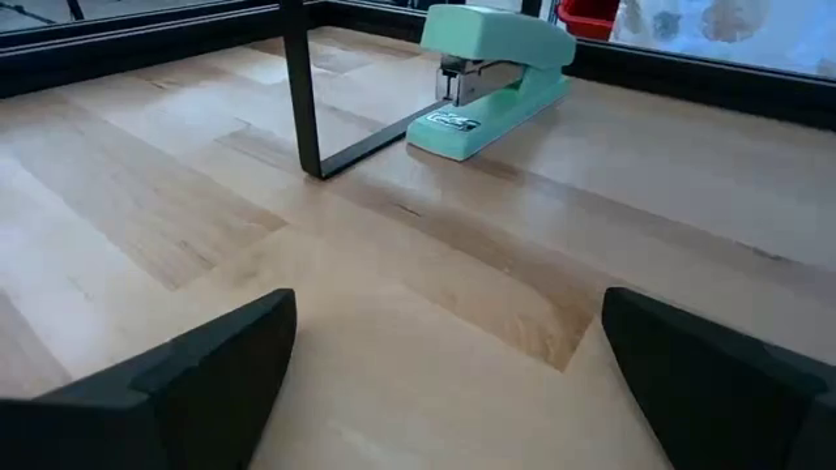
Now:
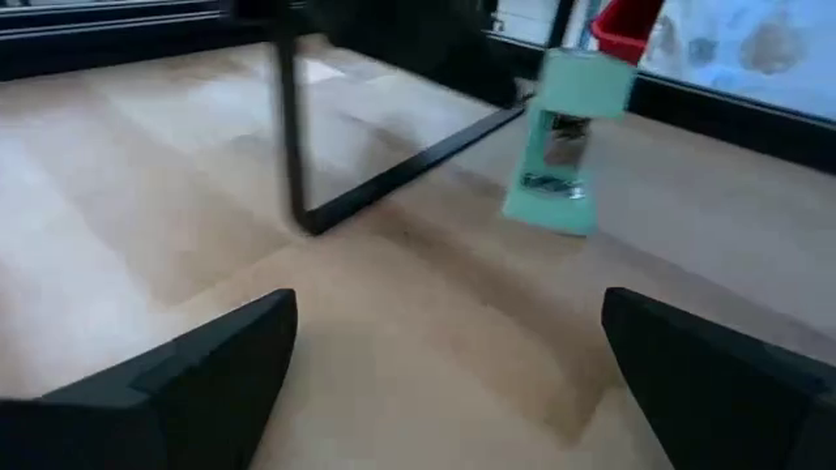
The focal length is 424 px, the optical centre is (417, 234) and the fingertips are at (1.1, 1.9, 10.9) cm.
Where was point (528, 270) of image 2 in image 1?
[514, 226]
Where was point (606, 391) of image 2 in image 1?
[589, 323]
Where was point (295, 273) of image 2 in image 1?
[295, 250]
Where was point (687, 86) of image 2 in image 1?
[652, 52]
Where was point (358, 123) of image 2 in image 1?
[337, 112]
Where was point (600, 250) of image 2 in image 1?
[579, 205]
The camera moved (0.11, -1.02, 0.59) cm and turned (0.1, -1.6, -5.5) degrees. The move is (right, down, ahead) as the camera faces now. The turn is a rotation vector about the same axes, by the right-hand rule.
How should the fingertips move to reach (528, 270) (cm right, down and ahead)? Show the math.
In image 1: (514, 226)
Lens distortion: small
Corrected for the turn = (514, 226) rotated by (-0.1, 1.6, 5.5) degrees = (527, 237)
Shift in y = 237 − 270 = -33 px
Pixels from centre = 237 − 234 = 3 px
Depth = (focal length × move down − pixels from centre × move ahead) / shift = (424 × (-1.02) − 3 × 0.59) / (-33) = (-432.48 − 1.77) / (-33) = -434.25 / (-33) = 13.2 cm
Right of the camera = (x − centre x) × depth / focal length = (528 − 417) × 13.2 / 424 = 3.5 cm
Down from the camera = (y − centre y) × depth / focal length = (270 − 234) × 13.2 / 424 = 1.1 cm
From the fingertips = (right, down, depth) − fingertips = (3.5, 1.1, 13.2) − (1.1, 1.9, 10.9) = (2.4, -0.8, 2.3) cm
Between the fingers? no
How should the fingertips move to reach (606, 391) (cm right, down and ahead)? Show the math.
In image 1: (589, 323)
Lens distortion: small
Corrected for the turn = (589, 323) rotated by (-0.1, 1.6, 5.5) degrees = (593, 342)
Shift in y = 342 − 391 = -49 px
Pixels from centre = 342 − 234 = 108 px
Depth = (focal length × move down − pixels from centre × move ahead) / shift = (424 × (-1.02) − 108 × 0.59) / (-49) = (-432.48 − 63.72) / (-49) = -496.2 / (-49) = 10.1 cm
Right of the camera = (x − centre x) × depth / focal length = (606 − 417) × 10.1 / 424 = 4.5 cm
Down from the camera = (y − centre y) × depth / focal length = (391 − 234) × 10.1 / 424 = 3.7 cm
From the fingertips = (right, down, depth) − fingertips = (4.5, 3.7, 10.1) − (1.1, 1.9, 10.9) = (3.4, 1.8, -0.8) cm
Between the fingers? maybe
